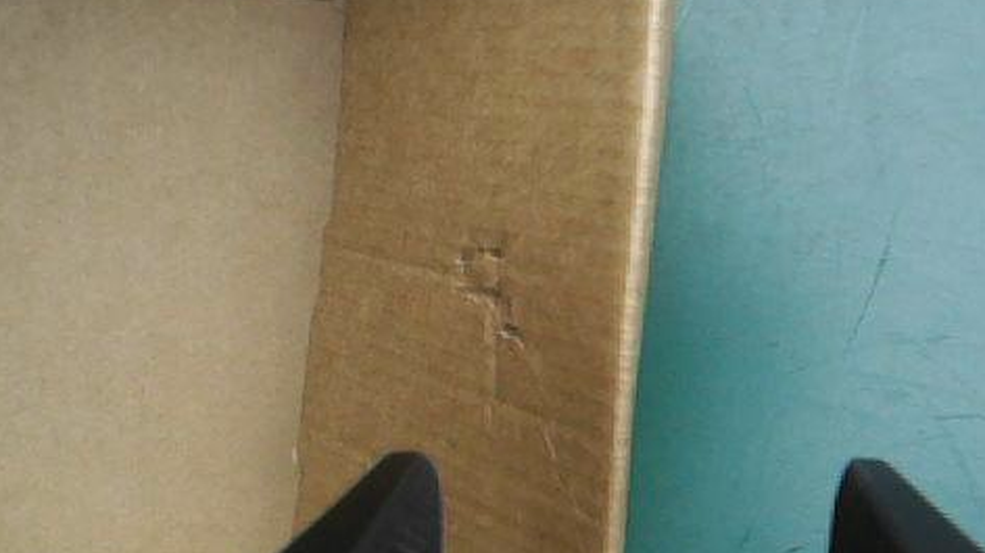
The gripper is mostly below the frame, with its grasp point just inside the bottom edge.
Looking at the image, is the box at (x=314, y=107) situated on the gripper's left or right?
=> left
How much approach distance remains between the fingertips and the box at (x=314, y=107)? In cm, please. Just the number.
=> 16.5
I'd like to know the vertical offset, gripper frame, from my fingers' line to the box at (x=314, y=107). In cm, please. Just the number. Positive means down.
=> -1.4
